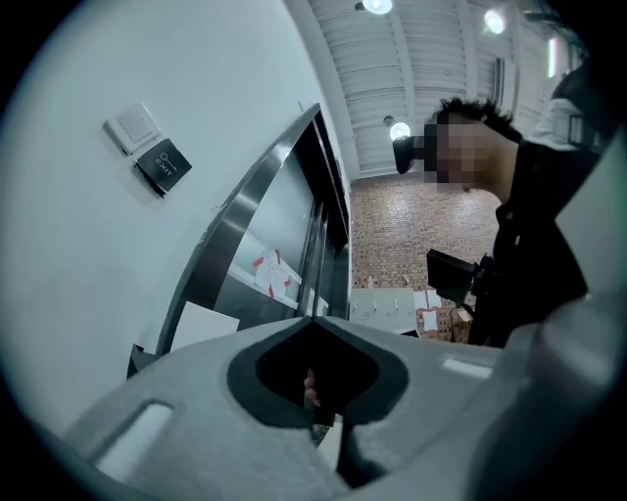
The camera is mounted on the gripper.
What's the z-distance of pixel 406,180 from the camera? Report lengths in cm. 371 cm
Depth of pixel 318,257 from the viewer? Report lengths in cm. 151 cm
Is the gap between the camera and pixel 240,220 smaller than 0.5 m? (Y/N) Y
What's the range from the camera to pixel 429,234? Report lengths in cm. 261 cm
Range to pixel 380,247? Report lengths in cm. 284 cm
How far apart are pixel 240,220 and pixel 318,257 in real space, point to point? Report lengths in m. 1.19 m
